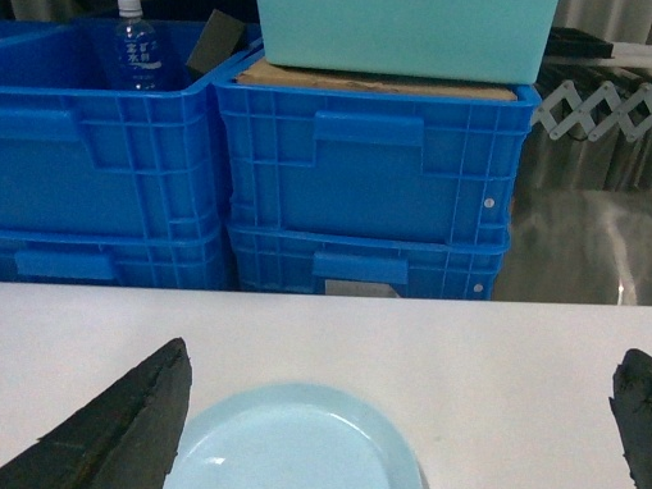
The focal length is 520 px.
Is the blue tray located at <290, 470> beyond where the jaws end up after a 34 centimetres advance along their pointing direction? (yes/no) No
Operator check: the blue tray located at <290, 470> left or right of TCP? Left
